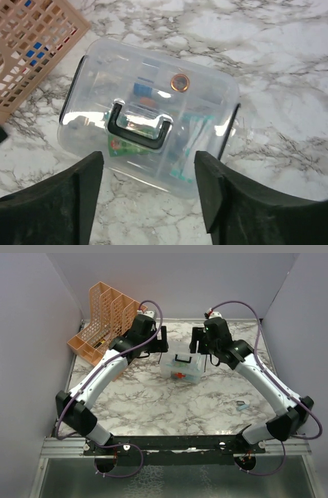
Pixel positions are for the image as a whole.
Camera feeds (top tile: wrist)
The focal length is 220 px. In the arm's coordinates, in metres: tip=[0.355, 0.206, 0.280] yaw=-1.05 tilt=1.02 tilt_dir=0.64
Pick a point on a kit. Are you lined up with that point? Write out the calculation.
Kit: pixel (146, 121)
Spot straight below the gripper: (171, 155)
Error right in the image ≈ -0.032 m
Error up in the image ≈ 0.043 m
Image right, in the arm's axes = (cos(yaw), sin(yaw)) = (cos(-1.05), sin(-1.05)) = (0.498, -0.867)
Image up, in the arm's axes = (-sin(yaw), cos(yaw)) = (0.867, 0.498)
Move = error right · image right + error up · image up = -0.032 · (0.498, -0.867) + 0.043 · (0.867, 0.498) = (0.021, 0.049) m
Target = tip + move = (0.355, 0.206) + (0.021, 0.049) = (0.376, 0.255) m
Distance to move = √(0.021² + 0.049²) = 0.053 m
Lined up (within 0.02 m)? 0.053 ≥ 0.02, so no
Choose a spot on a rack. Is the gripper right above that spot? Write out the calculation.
Rack: pixel (17, 48)
Spot straight below the gripper: (171, 155)
Error right in the image ≈ -0.262 m
Error up in the image ≈ 0.180 m
Image right, in the arm's axes = (cos(yaw), sin(yaw)) = (cos(-1.05), sin(-1.05)) = (0.498, -0.867)
Image up, in the arm's axes = (-sin(yaw), cos(yaw)) = (0.867, 0.498)
Move = error right · image right + error up · image up = -0.262 · (0.498, -0.867) + 0.180 · (0.867, 0.498) = (0.026, 0.317) m
Target = tip + move = (0.355, 0.206) + (0.026, 0.317) = (0.381, 0.523) m
Distance to move = √(0.026² + 0.317²) = 0.318 m
Lined up (within 0.02 m)? 0.318 ≥ 0.02, so no
